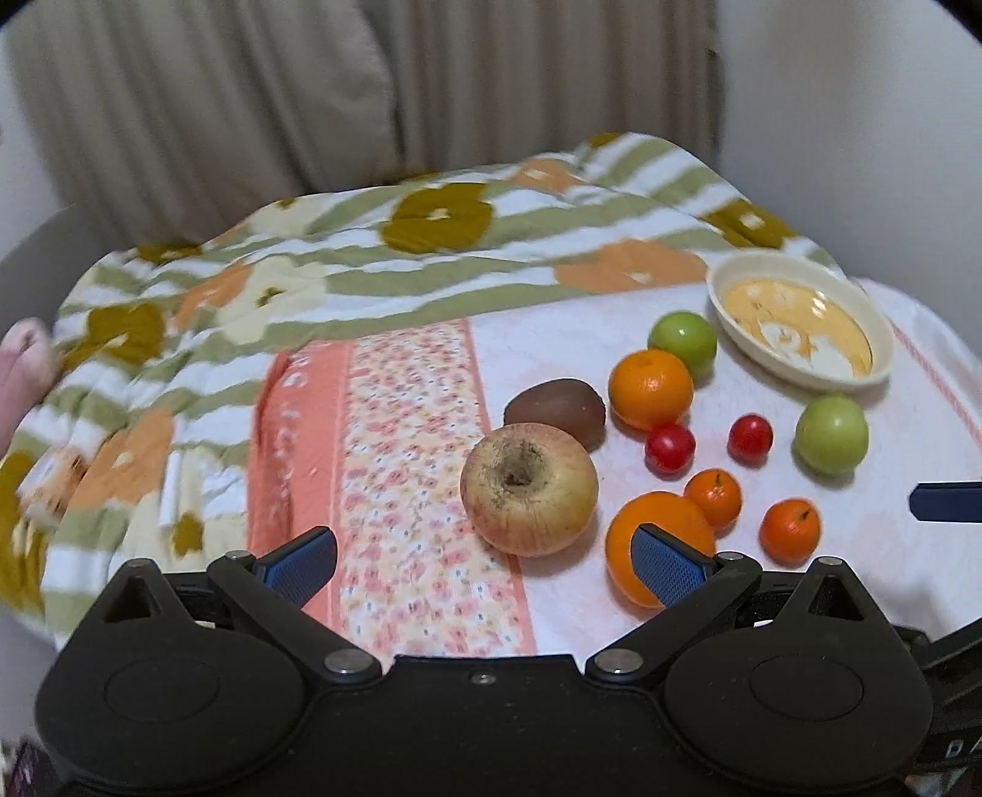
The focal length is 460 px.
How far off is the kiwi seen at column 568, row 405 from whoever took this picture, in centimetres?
About 28.4 centimetres from the camera.
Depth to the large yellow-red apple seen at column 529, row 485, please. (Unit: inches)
8.7 inches, roughly.
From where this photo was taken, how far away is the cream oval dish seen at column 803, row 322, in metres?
The depth is 0.351 metres.
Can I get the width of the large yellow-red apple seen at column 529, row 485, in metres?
0.070 metres
